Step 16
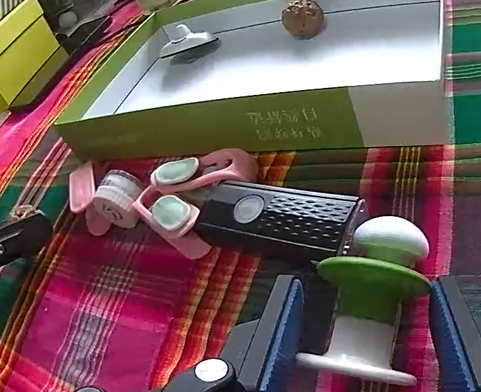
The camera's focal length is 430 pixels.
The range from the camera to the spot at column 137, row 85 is 333 millimeters.
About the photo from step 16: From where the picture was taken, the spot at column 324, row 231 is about 142 millimeters away.
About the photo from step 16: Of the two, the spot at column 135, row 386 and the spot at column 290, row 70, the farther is the spot at column 290, row 70.
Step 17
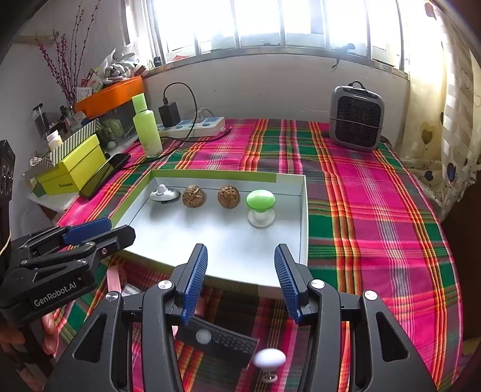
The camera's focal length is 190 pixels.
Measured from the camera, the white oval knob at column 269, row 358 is 100 millimeters away.
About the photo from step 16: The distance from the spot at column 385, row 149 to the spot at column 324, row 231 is 64 millimeters.
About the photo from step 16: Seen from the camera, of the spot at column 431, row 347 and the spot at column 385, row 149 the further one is the spot at column 385, row 149.
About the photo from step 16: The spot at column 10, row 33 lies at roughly 491 millimeters from the camera.
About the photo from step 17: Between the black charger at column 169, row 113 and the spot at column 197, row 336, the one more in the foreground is the spot at column 197, row 336.
